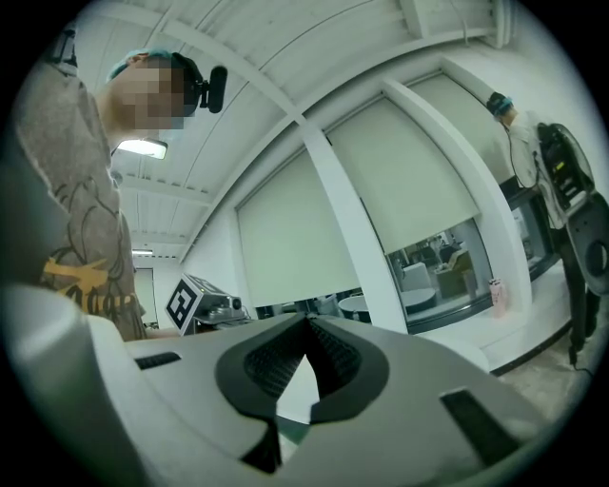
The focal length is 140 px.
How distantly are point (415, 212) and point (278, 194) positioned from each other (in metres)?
1.401

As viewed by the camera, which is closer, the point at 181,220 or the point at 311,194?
the point at 311,194

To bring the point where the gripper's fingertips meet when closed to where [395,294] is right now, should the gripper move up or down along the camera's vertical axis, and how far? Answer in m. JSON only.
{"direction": "down", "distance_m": 0.278}

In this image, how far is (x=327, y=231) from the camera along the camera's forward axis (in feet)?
4.070

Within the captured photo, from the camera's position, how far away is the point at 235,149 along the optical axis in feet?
5.314

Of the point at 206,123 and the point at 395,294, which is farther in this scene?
the point at 206,123

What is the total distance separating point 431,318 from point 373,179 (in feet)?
4.036

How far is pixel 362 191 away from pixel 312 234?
0.574m

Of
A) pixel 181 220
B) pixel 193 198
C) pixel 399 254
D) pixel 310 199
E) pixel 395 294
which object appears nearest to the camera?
pixel 395 294

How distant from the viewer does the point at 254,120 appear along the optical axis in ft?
4.408

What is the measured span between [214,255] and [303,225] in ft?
5.926

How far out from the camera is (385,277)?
0.849 m

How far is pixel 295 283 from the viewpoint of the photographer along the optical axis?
1.396 m

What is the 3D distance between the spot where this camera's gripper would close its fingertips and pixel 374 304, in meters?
0.960

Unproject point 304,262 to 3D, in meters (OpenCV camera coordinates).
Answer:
(-0.014, 0.194, 1.352)

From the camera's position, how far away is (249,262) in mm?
1869

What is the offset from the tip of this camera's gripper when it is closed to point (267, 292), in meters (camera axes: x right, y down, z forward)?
(-0.449, 0.539, 1.516)

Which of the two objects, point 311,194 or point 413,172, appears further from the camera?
point 311,194

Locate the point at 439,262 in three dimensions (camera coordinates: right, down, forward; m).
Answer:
(1.056, 0.156, 0.904)

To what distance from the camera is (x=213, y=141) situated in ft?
4.624

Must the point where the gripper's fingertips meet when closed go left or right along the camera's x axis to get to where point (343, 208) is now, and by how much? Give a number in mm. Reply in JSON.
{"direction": "right", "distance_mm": 290}

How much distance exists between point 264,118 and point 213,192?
1.471 m

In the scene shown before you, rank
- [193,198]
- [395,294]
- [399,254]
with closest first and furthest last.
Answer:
[395,294] → [399,254] → [193,198]

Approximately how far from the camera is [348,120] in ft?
3.957

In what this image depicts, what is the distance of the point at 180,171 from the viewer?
156.7 centimetres

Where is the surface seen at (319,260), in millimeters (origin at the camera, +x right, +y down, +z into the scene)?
(113, 157, 1268)

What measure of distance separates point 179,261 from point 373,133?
537.3 cm
